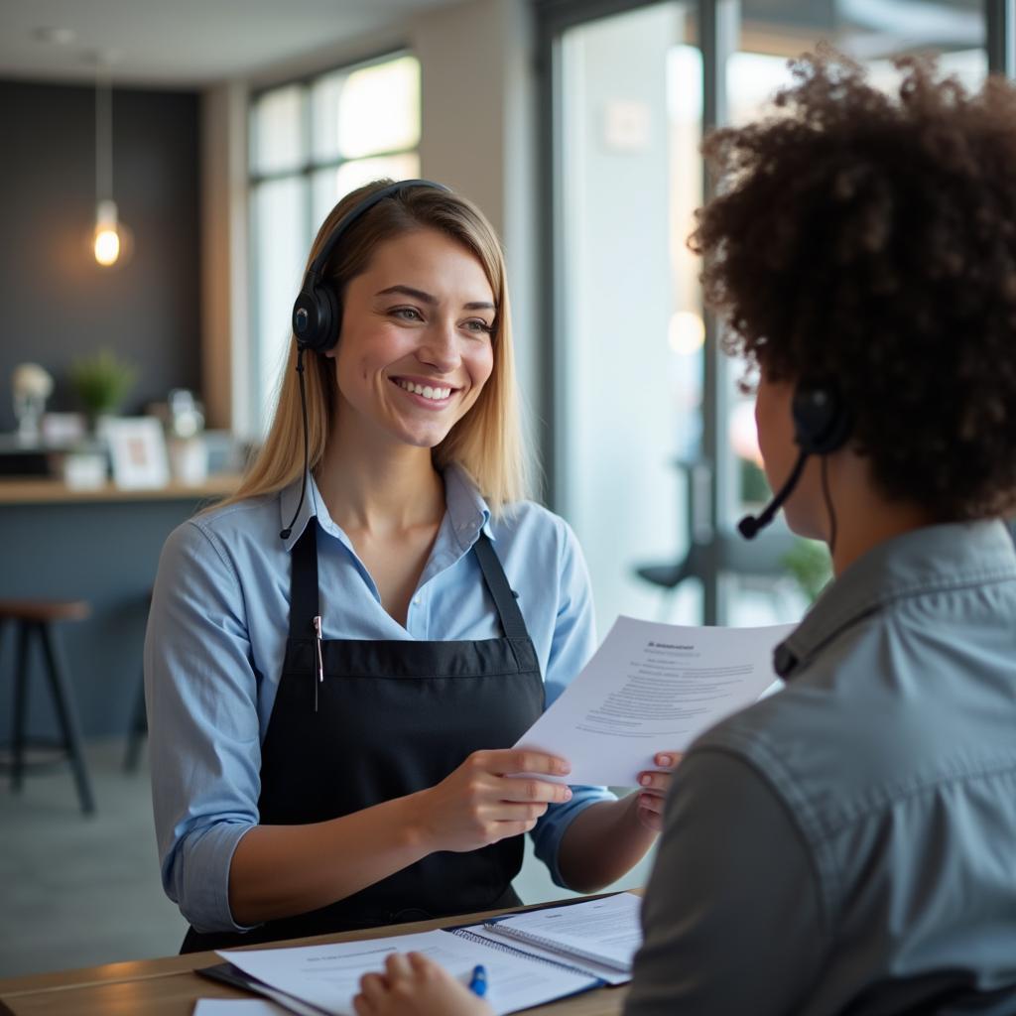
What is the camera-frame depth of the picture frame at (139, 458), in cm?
609.0
